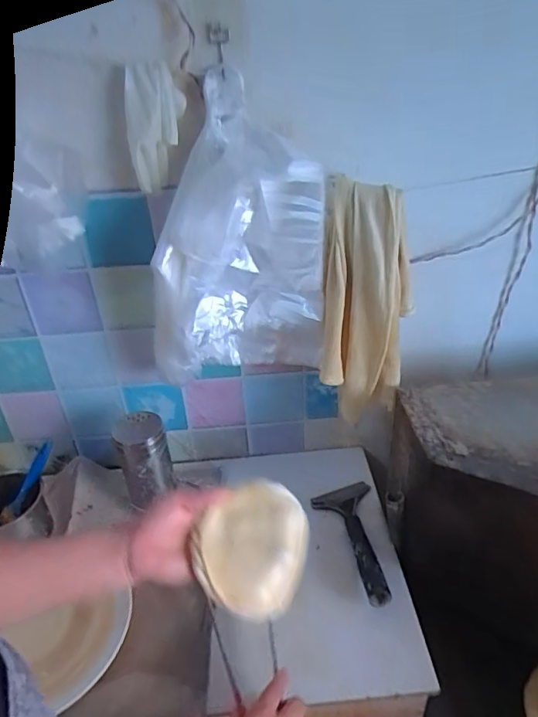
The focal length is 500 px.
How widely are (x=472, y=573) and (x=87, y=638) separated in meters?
0.500

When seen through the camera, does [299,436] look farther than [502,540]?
Yes

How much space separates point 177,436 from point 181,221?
39.5cm

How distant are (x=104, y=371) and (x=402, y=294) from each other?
48.4 cm

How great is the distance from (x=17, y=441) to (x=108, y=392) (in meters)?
0.212

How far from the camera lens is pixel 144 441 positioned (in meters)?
0.730

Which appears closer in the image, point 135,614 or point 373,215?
point 373,215

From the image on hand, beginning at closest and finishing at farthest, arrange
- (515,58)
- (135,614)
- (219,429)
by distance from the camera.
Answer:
1. (515,58)
2. (135,614)
3. (219,429)

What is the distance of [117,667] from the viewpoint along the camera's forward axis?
0.617 meters

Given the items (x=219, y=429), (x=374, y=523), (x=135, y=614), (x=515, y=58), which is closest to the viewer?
(x=515, y=58)

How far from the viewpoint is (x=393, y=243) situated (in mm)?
612

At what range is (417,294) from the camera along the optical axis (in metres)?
0.769

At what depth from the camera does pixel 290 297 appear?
2.281 ft

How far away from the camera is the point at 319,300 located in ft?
2.223

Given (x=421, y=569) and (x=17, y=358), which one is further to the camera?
(x=17, y=358)

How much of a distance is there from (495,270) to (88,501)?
0.745 meters

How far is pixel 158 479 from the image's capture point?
76.9cm

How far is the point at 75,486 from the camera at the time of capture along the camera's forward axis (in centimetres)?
84.0

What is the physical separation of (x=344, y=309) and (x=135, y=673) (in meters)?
0.529

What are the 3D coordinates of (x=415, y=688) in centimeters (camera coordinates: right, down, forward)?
(16.5, 37.3, 56.2)

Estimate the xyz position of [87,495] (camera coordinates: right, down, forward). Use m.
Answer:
(-0.307, 0.233, 0.843)

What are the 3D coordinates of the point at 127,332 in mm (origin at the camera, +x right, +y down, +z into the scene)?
(-219, -40, 771)

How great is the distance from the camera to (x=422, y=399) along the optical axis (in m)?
0.669
